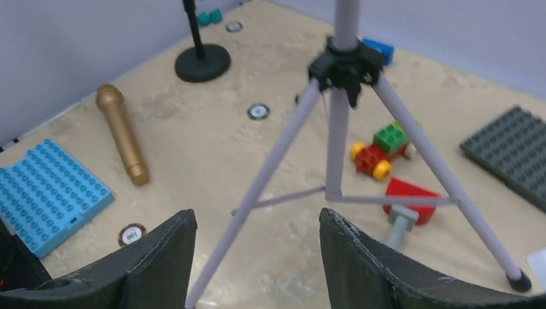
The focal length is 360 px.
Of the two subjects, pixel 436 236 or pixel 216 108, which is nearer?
pixel 436 236

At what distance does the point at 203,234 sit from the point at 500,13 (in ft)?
1.913

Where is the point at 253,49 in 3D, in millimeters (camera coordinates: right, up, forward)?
(-43, 221, 763)

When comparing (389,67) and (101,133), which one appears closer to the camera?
(101,133)

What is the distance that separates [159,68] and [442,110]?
543mm

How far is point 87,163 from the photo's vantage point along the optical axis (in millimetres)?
577

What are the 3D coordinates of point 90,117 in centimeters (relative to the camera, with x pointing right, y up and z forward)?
(-34.3, 6.9, 65.7)

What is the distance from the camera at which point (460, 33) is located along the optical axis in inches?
25.94

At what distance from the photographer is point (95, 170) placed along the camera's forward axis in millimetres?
566

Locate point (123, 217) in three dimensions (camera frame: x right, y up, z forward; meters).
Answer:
(-0.215, -0.091, 0.502)

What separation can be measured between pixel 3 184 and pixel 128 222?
0.720 feet

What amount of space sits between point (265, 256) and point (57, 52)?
55.8 centimetres

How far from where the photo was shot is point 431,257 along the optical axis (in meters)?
0.433

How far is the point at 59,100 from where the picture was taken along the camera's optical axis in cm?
71.0

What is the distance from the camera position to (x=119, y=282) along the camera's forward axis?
71mm

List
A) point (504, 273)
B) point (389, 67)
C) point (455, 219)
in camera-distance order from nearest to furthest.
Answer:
point (504, 273)
point (455, 219)
point (389, 67)

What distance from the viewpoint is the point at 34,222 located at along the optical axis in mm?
478

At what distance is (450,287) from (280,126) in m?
0.537

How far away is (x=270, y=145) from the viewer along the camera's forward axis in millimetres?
574

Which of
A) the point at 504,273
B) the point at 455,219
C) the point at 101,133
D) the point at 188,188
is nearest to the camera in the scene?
the point at 504,273

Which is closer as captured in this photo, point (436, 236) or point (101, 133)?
point (436, 236)

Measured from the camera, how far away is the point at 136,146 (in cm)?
56.5

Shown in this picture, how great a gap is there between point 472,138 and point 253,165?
12.65 inches
